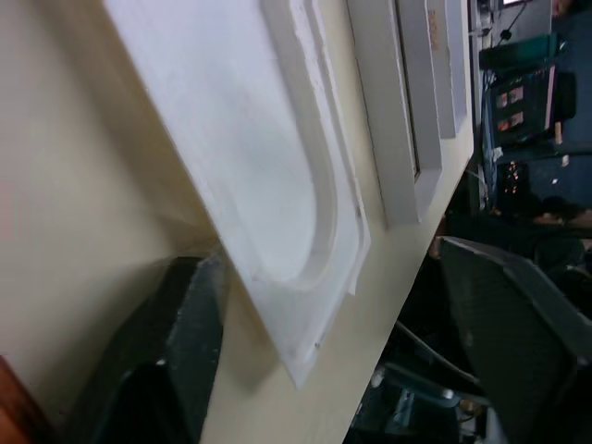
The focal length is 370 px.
**Question:** Looking at this photo, what's the depth of the surface at (263, 112)? [mm]
**Answer:** 110 millimetres

**Question:** Depth of the surface at (281, 131) from the viewer? [mm]
**Answer:** 119 millimetres

**Question:** What depth does the camera see the surface at (203, 200) at? [mm]
**Answer:** 80 millimetres

**Question:** In this photo, does the surface at (80, 154) lie less than 200 millimetres from the point the shot was taken from? Return a boolean.
**Answer:** true

**Question:** At what distance from the camera does the surface at (257, 125) appear? [mm]
**Answer:** 107 millimetres

**Question:** How far is the surface at (241, 183) from me, looking through this camera? [mm]
**Answer:** 97 millimetres

